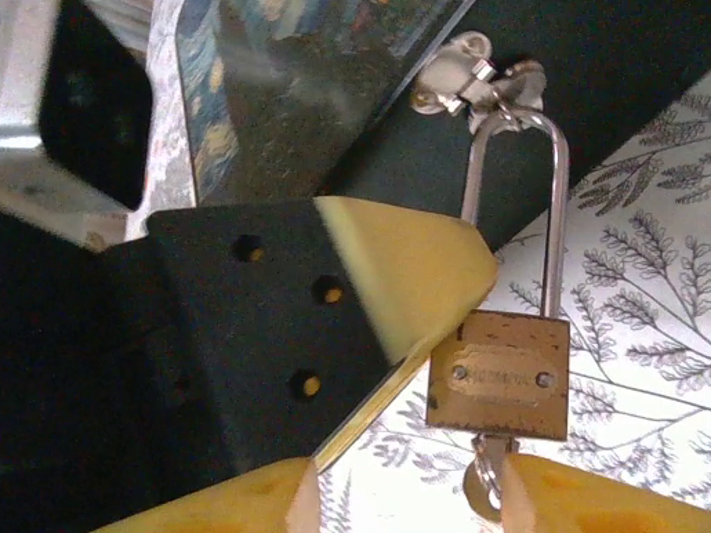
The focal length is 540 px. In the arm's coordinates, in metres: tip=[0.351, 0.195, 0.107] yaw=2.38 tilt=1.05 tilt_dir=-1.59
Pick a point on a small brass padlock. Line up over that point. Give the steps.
Small brass padlock: pixel (499, 377)
Spot straight below the gripper: (660, 454)
Error right in the picture: about 0.001 m
Error up in the picture: about 0.019 m
Picture right, in the arm's axes = (cos(yaw), sin(yaw)) = (cos(2.38), sin(2.38)) = (-0.724, 0.690)
Picture up, in the arm's axes = (-sin(yaw), cos(yaw)) = (-0.690, -0.724)
Move = error right * picture right + error up * picture up = 0.001 * (-0.724, 0.690) + 0.019 * (-0.690, -0.724) = (-0.014, -0.013) m
Goal = tip + move = (0.351, 0.195) + (-0.014, -0.013) = (0.337, 0.182) m
Distance to move = sqrt((-0.014)^2 + (-0.013)^2) = 0.019 m
Lined up already (within 0.02 m)? 0.019 < 0.02, so yes
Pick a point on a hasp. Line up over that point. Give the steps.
Hasp: pixel (489, 79)
Spot straight below the gripper: (660, 454)
Error right in the picture: about 0.003 m
Error up in the picture: about 0.090 m
Picture right, in the arm's axes = (cos(yaw), sin(yaw)) = (cos(2.38), sin(2.38)) = (-0.724, 0.690)
Picture up, in the arm's axes = (-sin(yaw), cos(yaw)) = (-0.690, -0.724)
Move = error right * picture right + error up * picture up = 0.003 * (-0.724, 0.690) + 0.090 * (-0.690, -0.724) = (-0.064, -0.063) m
Goal = tip + move = (0.351, 0.195) + (-0.064, -0.063) = (0.287, 0.132) m
Distance to move = sqrt((-0.064)^2 + (-0.063)^2) = 0.090 m
Lined up already (within 0.02 m)? 0.090 >= 0.02, so no
